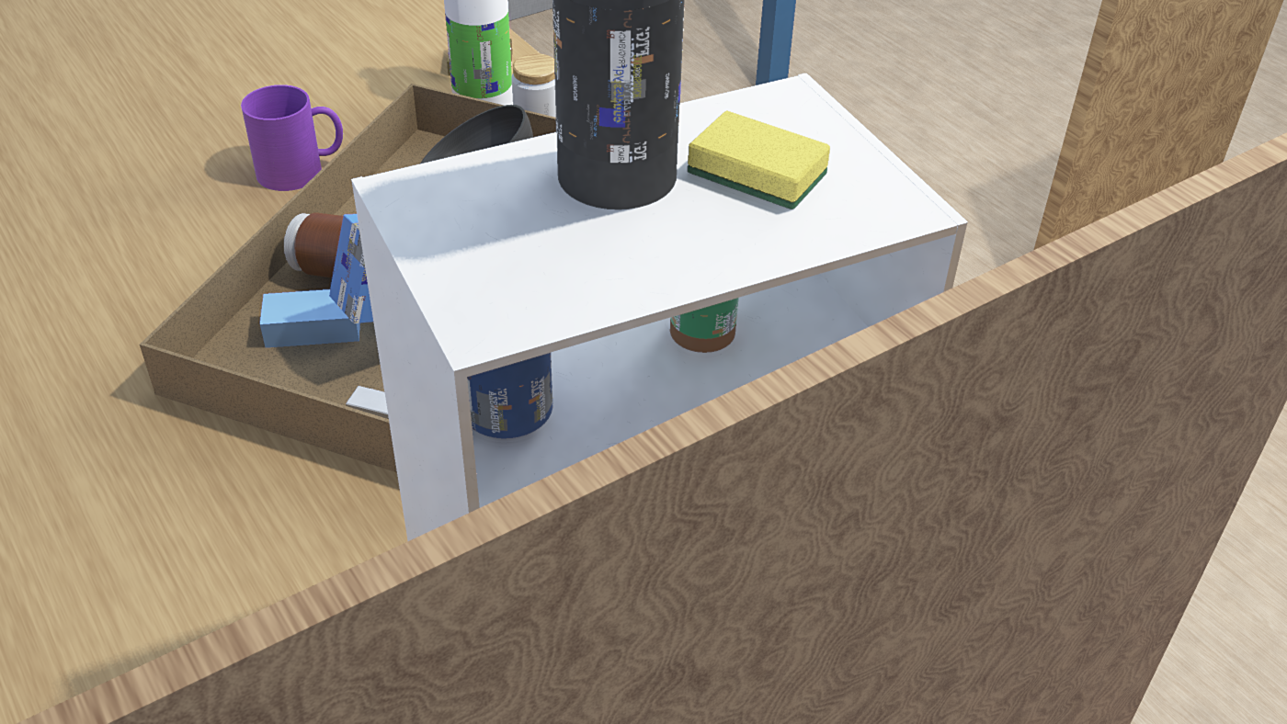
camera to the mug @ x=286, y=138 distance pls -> ~5.7 feet
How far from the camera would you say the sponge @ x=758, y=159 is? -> ~3.1 feet
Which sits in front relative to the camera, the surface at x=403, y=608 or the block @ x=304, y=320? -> The surface at x=403, y=608
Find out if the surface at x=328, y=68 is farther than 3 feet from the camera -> Yes
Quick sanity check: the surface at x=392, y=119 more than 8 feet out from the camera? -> No
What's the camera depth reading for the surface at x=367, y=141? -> ~5.8 feet
